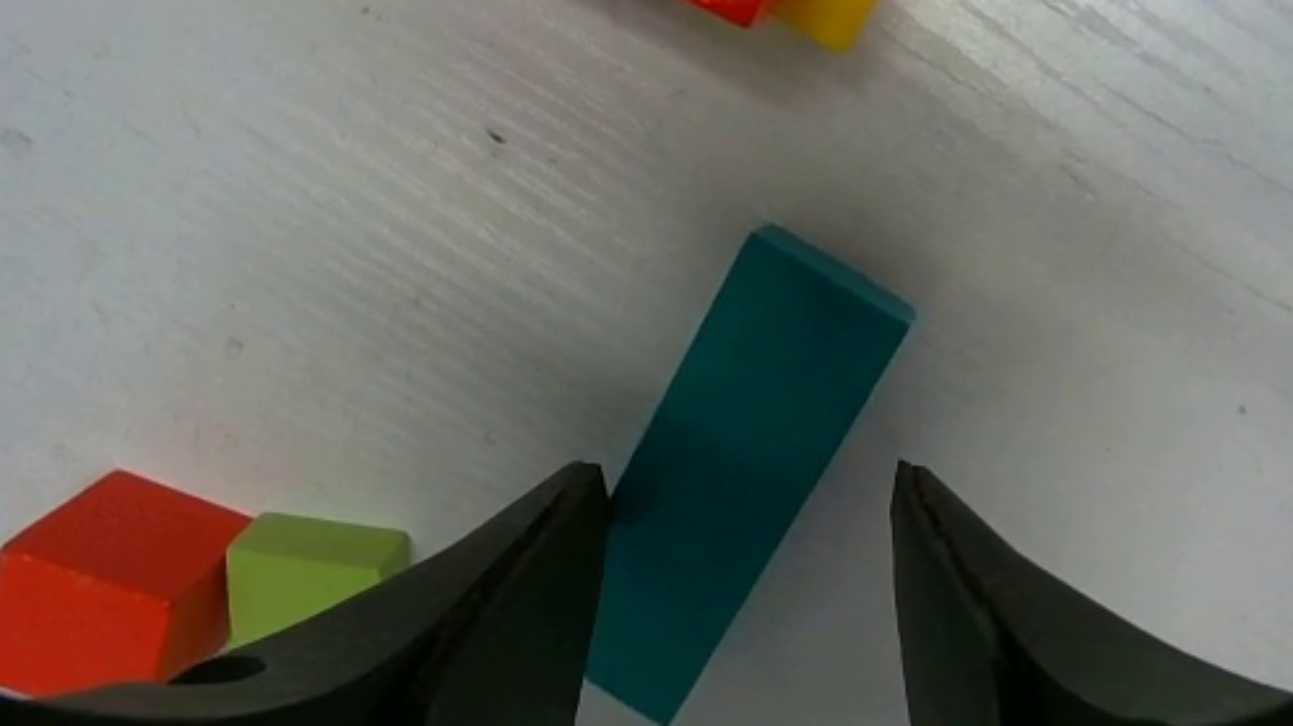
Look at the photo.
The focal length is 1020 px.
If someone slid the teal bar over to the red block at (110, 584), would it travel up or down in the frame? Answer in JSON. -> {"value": "down"}
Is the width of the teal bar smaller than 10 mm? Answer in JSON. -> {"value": false}
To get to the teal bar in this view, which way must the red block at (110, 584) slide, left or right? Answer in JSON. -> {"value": "right"}
